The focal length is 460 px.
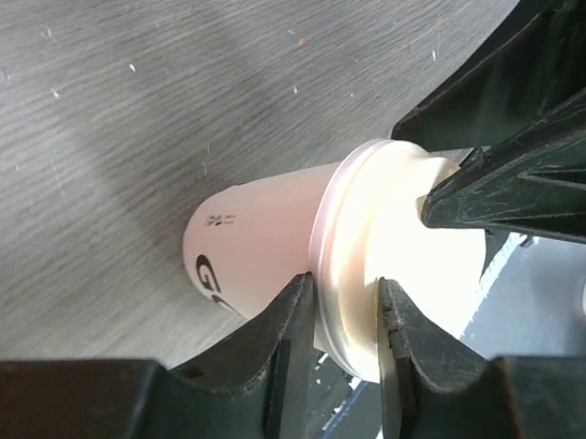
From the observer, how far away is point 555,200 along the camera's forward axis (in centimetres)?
15.6

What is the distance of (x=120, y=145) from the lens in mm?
214

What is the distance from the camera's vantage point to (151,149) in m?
0.22

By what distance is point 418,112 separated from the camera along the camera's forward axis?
0.19 m

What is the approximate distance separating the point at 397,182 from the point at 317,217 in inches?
1.11

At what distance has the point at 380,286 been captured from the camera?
128mm

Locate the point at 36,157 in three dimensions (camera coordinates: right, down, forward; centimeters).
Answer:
(-9.9, -2.4, 19.3)

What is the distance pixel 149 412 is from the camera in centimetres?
3.9

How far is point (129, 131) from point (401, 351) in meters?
0.17

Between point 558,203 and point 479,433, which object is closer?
point 479,433

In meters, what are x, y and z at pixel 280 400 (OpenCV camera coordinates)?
(-0.002, 0.033, 0.083)

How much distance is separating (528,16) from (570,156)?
0.06 metres

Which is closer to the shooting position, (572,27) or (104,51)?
(572,27)

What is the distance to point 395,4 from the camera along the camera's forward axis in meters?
0.34

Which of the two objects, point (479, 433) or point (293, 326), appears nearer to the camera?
point (479, 433)

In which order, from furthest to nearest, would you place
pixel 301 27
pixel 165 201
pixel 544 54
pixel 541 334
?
pixel 541 334 > pixel 301 27 > pixel 165 201 > pixel 544 54

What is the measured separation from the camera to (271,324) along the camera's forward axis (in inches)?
3.88

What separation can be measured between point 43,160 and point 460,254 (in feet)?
0.55

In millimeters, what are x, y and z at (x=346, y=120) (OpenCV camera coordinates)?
(36, -66, 306)

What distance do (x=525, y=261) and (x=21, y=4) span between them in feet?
1.63

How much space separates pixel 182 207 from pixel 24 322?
0.263 ft

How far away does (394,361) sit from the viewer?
8.3 centimetres

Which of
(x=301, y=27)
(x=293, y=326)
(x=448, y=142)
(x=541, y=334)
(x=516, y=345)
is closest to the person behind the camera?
(x=293, y=326)
